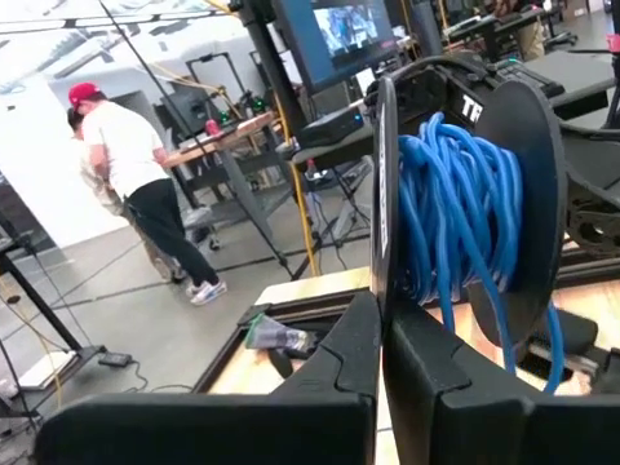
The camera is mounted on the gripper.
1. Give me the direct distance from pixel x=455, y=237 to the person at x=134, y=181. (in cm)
Straight line: 277.7 centimetres.
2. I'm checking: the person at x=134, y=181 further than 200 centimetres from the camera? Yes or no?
yes
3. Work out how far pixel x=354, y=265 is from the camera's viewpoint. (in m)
Its depth is about 2.514 metres.
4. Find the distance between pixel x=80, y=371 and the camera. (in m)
It's 2.817 metres away.
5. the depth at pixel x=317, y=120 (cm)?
Its depth is about 109.7 centimetres.
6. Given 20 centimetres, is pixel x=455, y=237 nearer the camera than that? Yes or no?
yes
